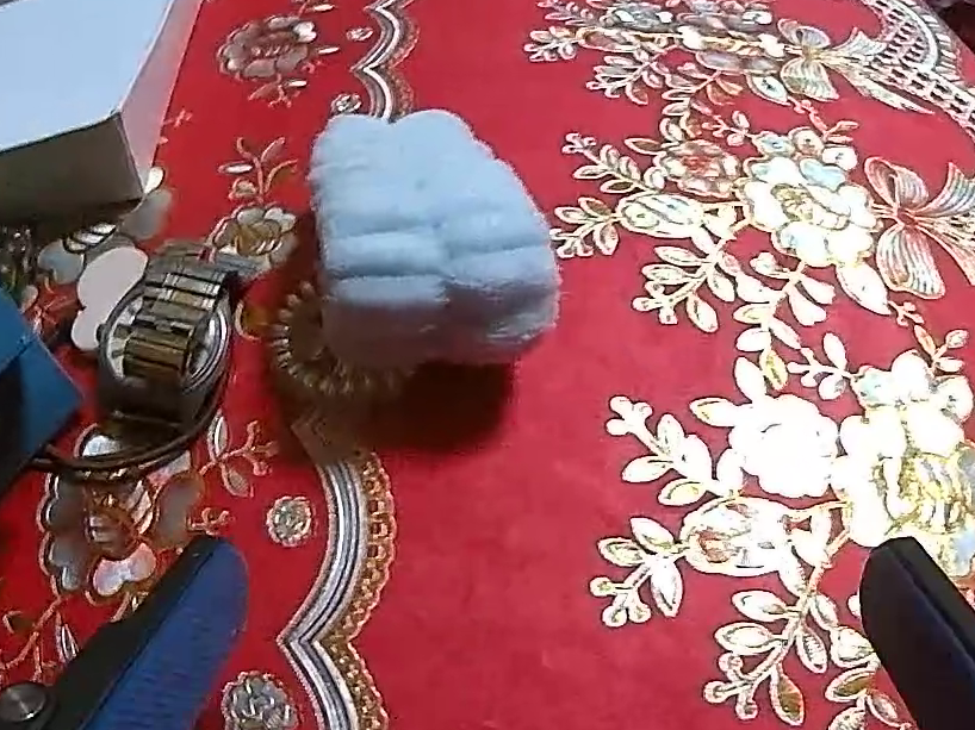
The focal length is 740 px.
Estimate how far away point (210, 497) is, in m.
0.159
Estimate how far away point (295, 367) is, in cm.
17.7
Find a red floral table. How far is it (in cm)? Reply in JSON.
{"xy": [656, 445], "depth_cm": 17.7}
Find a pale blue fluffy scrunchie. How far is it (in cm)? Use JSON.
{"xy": [429, 249], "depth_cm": 15.1}
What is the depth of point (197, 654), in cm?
9.3
